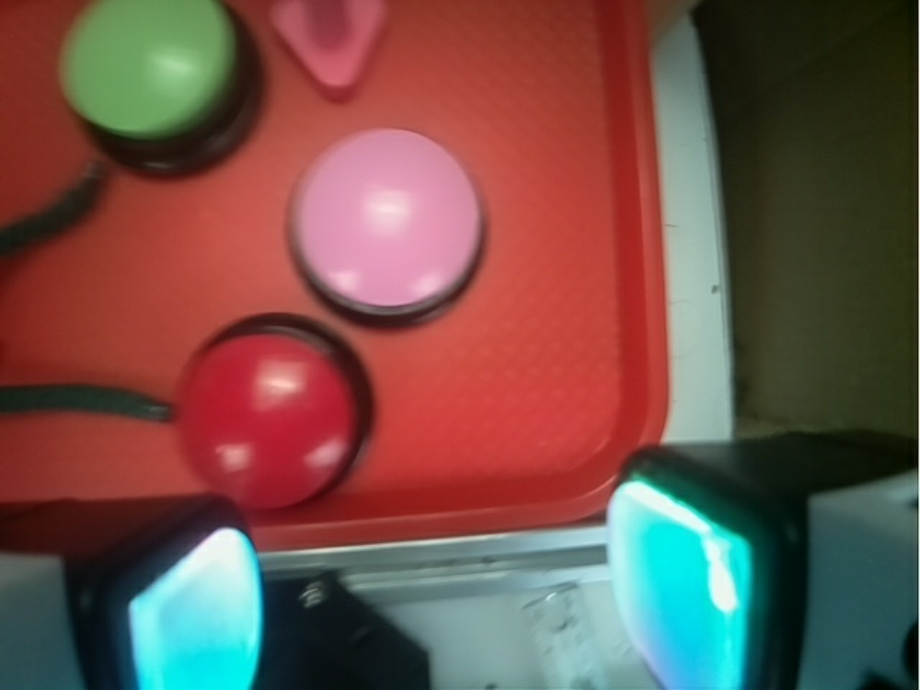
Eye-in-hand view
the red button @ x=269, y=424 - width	7.1 cm
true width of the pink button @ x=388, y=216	7.3 cm
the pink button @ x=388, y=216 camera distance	18.2 cm
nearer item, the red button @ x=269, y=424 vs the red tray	the red button
